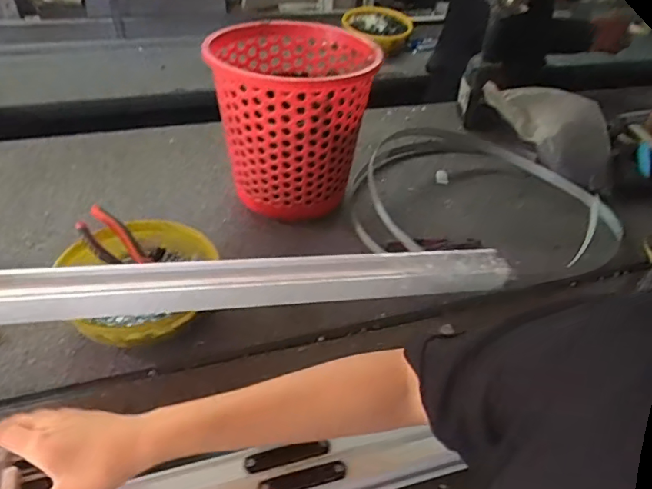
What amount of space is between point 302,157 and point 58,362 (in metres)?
0.40

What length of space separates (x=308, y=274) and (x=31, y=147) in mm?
697

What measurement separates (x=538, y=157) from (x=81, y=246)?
0.77 meters

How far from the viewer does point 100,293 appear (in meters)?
0.53

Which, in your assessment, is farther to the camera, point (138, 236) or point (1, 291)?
point (138, 236)

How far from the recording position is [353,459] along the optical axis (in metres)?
0.49

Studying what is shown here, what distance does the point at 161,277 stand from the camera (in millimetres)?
561

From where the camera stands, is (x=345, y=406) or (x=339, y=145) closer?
(x=345, y=406)

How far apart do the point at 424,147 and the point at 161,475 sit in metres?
0.76

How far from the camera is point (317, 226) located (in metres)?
0.82

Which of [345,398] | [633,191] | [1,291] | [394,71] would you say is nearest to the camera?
[345,398]

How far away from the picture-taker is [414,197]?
876 mm

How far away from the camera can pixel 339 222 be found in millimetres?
827

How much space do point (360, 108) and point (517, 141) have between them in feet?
1.42

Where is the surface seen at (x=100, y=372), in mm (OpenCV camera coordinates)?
(-254, 144, 588)

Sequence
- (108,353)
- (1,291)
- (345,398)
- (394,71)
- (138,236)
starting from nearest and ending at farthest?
1. (345,398)
2. (1,291)
3. (108,353)
4. (138,236)
5. (394,71)

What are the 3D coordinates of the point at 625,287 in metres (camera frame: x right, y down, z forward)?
(0.425, 0.061, 0.741)

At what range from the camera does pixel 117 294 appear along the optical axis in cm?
53.7

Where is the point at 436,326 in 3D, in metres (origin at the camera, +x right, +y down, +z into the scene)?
(0.141, 0.105, 0.670)

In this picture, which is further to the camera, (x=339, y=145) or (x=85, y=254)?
(x=339, y=145)

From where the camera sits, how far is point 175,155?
3.186 feet

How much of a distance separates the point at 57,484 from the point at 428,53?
5.341 feet

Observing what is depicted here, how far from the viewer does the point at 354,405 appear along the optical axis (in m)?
0.45
